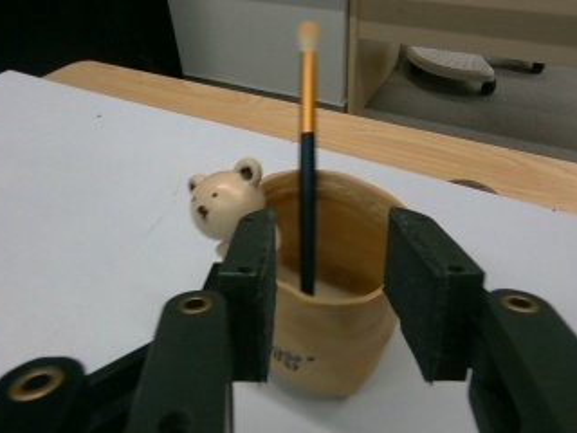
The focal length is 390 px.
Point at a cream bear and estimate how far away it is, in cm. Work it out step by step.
Pixel: (226, 202)
Edge pixels: (193, 220), (264, 195)
Size in pixels = √((264 - 193)² + (220 - 195)²) = 75 px
Actual size ≈ 2.6 cm
Distance = focal length · actual size / size in pixels = 390 · 2.6 / 75 = 13.5 cm
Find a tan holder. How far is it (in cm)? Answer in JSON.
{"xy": [327, 338], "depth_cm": 14.1}
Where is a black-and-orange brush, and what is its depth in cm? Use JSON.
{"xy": [307, 163], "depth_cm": 15.9}
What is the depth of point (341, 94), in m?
1.466
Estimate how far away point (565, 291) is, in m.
0.214
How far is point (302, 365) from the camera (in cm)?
15.7
